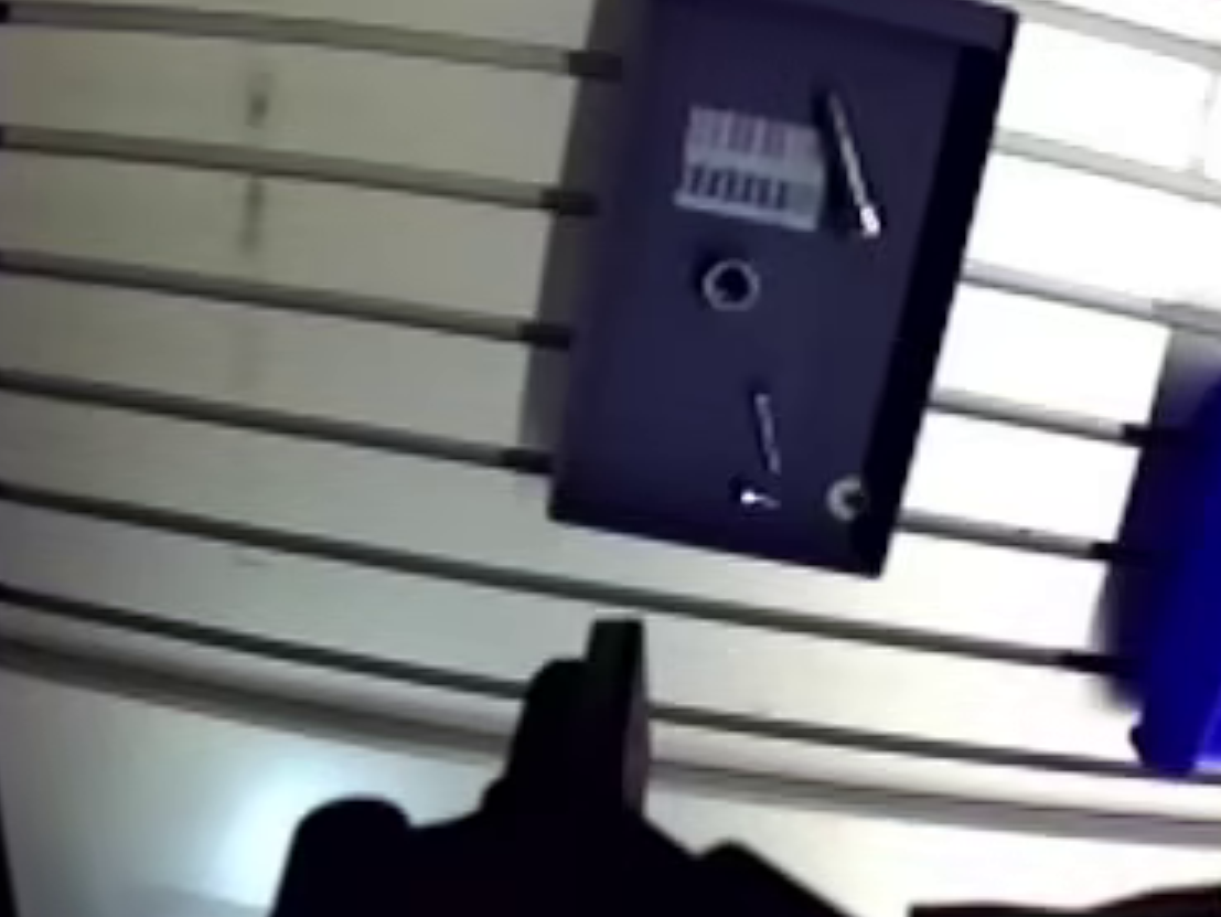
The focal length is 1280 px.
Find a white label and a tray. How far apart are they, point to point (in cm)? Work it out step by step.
White label: pixel (739, 163), depth ≈ 43.3 cm
Tray: pixel (643, 359), depth ≈ 45.8 cm
Difference in the image plane ≈ 7.5 cm
Depth difference = 45.8 − 43.3 = 2.5 cm
Total distance = √(difference in the image plane² + depth difference²) = √(7.5² + 2.5²) = 7.9 cm
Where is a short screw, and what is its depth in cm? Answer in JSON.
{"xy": [762, 432], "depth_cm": 46.5}
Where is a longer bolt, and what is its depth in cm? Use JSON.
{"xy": [852, 157], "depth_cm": 42.4}
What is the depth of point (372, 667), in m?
0.512
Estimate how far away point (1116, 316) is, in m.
0.463
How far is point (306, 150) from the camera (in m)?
0.432
